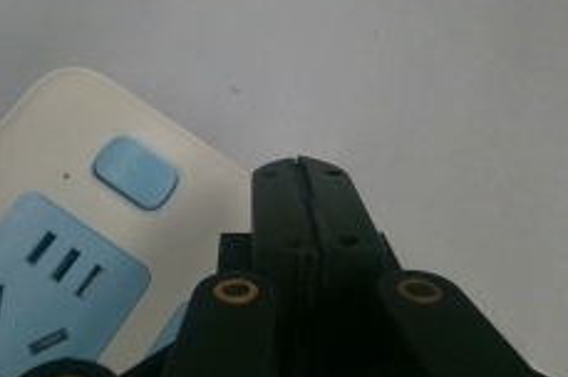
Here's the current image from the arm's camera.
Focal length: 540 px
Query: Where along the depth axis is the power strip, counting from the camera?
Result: 116mm
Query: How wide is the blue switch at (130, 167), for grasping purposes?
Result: 12mm
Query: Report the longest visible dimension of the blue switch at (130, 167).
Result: 19mm
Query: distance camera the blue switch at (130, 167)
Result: 124mm
